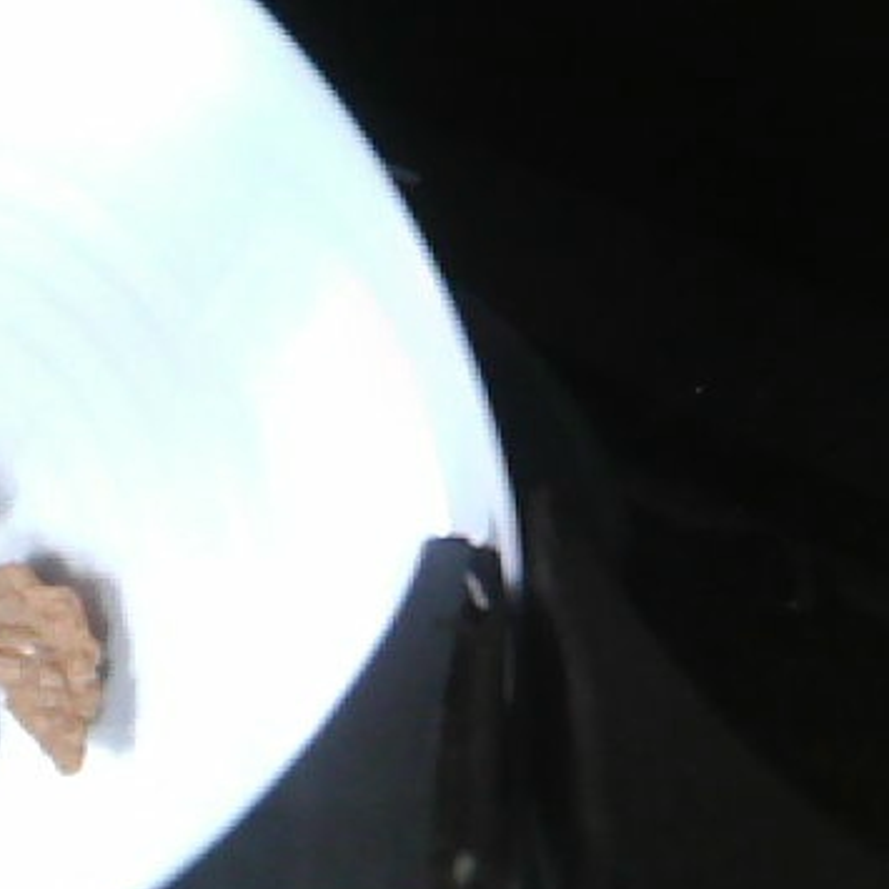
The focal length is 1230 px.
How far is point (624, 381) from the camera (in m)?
0.207
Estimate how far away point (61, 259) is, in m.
0.146
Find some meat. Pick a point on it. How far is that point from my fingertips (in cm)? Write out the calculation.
Where the fingertips would meet: pixel (519, 627), depth ≈ 11.7 cm
Meat: pixel (36, 649), depth ≈ 14.2 cm
Ahead = object depth - fingertip depth = 14.2 - 11.7 = 2.5 cm
Right of the fingertips ≈ -5.5 cm
Down from the fingertips ≈ 0.9 cm
Distance = √(ahead² + right² + down²) = √(2.5² + (-5.5)² + 0.9²) = 6.1 cm
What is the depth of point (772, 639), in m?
0.194
